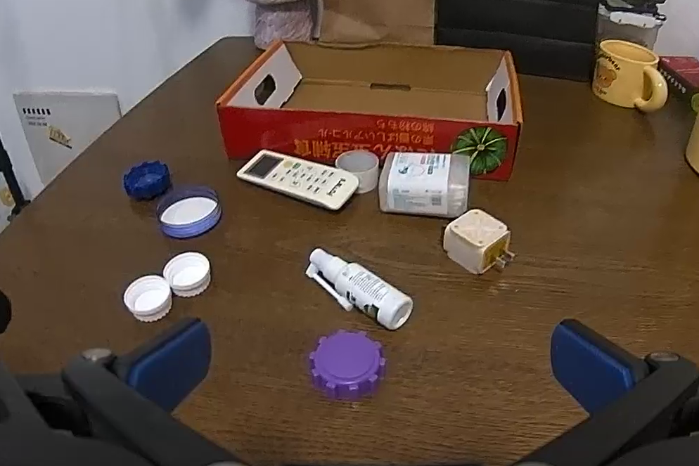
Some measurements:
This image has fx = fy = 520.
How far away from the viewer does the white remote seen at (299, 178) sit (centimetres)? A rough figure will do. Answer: Around 52 centimetres.
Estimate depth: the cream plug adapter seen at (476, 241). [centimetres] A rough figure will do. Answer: 43 centimetres.
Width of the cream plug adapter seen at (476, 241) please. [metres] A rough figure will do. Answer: Best guess: 0.06 metres.
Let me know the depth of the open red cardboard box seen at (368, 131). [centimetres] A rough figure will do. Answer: 54 centimetres from the camera.
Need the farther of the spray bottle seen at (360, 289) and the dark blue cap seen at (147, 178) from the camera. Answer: That would be the dark blue cap.
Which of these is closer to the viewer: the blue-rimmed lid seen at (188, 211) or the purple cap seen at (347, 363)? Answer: That would be the purple cap.
